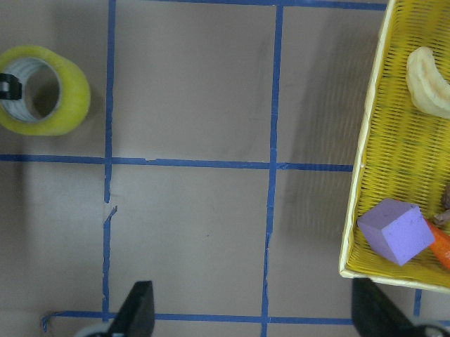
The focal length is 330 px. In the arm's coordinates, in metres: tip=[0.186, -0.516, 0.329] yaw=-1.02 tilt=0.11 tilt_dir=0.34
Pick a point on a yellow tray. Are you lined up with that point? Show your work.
Yellow tray: pixel (402, 161)
Spot straight below the gripper: (231, 207)
Error right in the picture ~ 0.253 m
Error up in the picture ~ 0.065 m
Picture right, in the arm's axes = (cos(yaw), sin(yaw)) = (cos(-1.02), sin(-1.02)) = (0.523, -0.852)
Picture up, in the arm's axes = (-sin(yaw), cos(yaw)) = (0.852, 0.523)
Move = error right * picture right + error up * picture up = 0.253 * (0.523, -0.852) + 0.065 * (0.852, 0.523) = (0.188, -0.182) m
Goal = tip + move = (0.186, -0.516) + (0.188, -0.182) = (0.374, -0.698) m
Distance to move = sqrt(0.188**2 + (-0.182)**2) = 0.262 m
Lined up (within 0.02 m)? 0.262 >= 0.02, so no
